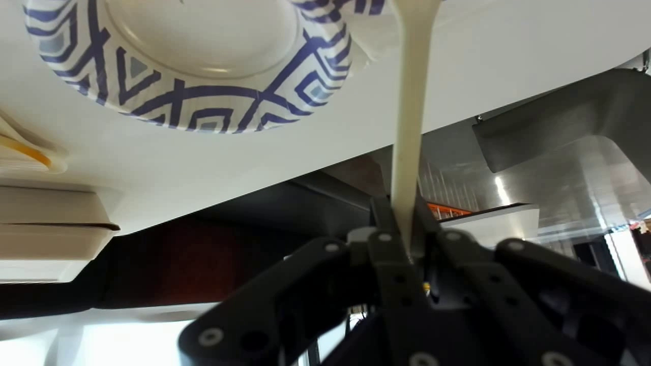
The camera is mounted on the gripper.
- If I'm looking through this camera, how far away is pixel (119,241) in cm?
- roughly 116.7 cm
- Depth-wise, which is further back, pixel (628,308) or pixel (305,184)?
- pixel (305,184)
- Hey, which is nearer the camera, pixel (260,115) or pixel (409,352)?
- pixel (409,352)
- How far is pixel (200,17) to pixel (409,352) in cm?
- roughly 19.9 cm
